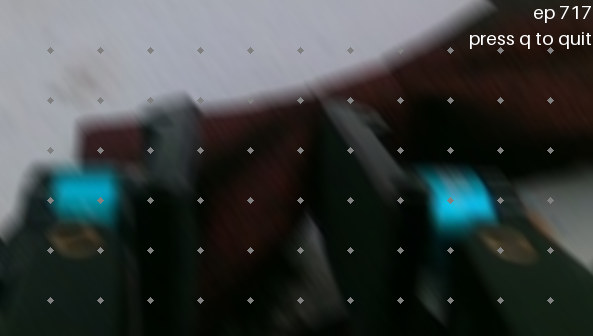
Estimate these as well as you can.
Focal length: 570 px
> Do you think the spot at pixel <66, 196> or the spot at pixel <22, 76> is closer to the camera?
The spot at pixel <66, 196>
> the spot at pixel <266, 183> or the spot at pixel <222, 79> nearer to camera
The spot at pixel <266, 183>
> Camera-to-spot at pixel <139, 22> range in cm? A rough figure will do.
Roughly 15 cm
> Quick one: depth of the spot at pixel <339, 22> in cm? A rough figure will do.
Roughly 15 cm
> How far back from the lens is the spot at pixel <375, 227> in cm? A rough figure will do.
Roughly 8 cm
